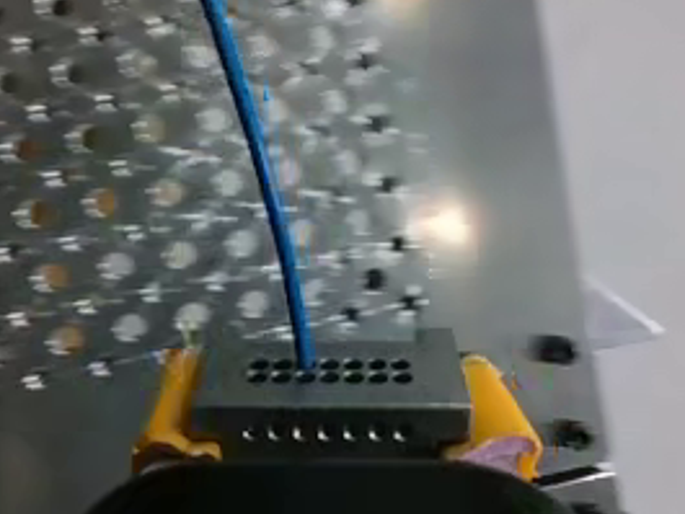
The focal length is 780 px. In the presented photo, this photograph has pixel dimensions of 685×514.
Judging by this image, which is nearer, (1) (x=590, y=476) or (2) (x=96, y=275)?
(2) (x=96, y=275)

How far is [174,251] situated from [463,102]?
10.6 centimetres

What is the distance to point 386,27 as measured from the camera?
251 millimetres

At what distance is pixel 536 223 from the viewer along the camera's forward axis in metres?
0.265

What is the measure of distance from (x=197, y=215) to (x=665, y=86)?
17.9cm

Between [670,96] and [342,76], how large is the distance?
0.129 metres

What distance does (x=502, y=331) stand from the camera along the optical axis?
0.264m

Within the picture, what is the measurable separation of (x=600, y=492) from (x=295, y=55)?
0.593 ft

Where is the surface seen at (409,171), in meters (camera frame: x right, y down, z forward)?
(0.022, -0.028, 0.256)

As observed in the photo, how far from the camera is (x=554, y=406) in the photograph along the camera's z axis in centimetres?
27.0

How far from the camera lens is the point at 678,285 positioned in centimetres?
30.2

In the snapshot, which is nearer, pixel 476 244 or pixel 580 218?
pixel 476 244

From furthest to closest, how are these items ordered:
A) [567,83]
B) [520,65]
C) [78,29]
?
[567,83], [520,65], [78,29]

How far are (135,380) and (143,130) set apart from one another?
0.079 metres

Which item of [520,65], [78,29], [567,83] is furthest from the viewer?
[567,83]

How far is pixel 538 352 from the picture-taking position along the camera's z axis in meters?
0.267

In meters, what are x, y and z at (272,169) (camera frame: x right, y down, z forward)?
(-0.022, -0.028, 0.247)

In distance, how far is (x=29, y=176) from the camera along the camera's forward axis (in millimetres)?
234

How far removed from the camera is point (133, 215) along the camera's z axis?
0.789 ft

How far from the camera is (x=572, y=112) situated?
0.942 ft

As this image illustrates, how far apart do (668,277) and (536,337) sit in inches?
2.75

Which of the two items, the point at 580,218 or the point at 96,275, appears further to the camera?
the point at 580,218

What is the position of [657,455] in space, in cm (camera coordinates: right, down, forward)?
(12.3, 7.8, 30.9)
